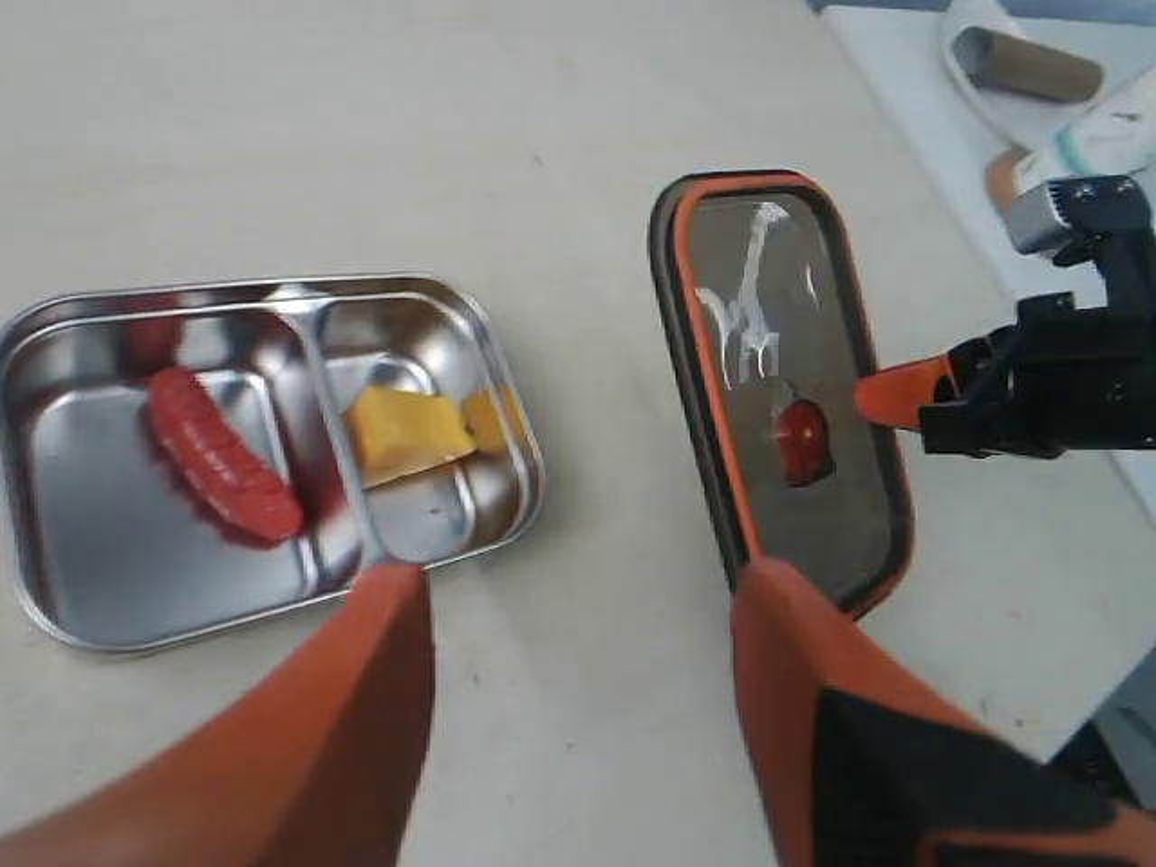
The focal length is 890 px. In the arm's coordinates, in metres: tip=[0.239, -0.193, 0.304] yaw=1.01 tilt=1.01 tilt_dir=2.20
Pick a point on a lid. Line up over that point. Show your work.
Lid: pixel (764, 320)
Spot straight below the gripper: (165, 834)
Gap right in the picture ~ 0.195 m
Gap up in the picture ~ 0.217 m
Picture right, in the arm's axes = (cos(yaw), sin(yaw)) = (cos(1.01), sin(1.01)) = (0.532, 0.847)
Picture up, in the arm's axes = (-sin(yaw), cos(yaw)) = (-0.847, 0.532)
Move = gap right * picture right + gap up * picture up = 0.195 * (0.532, 0.847) + 0.217 * (-0.847, 0.532) = (-0.080, 0.281) m
New position = tip + move = (0.239, -0.193) + (-0.080, 0.281) = (0.159, 0.088) m
Length of the move = sqrt((-0.080)**2 + 0.281**2) = 0.292 m
Already lined up (within 0.02 m)? 0.292 >= 0.02, so no
